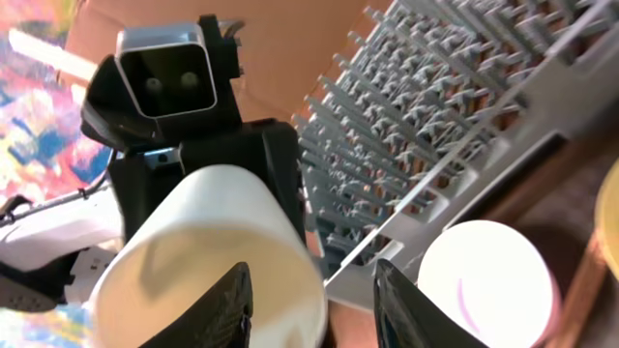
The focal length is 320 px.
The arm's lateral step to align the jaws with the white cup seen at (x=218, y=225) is 3.0 cm left.
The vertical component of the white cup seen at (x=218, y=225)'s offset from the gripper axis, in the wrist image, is 1.1 cm up.
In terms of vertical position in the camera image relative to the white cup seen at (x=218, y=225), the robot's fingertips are further down.
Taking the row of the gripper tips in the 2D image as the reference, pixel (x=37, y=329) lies below it.
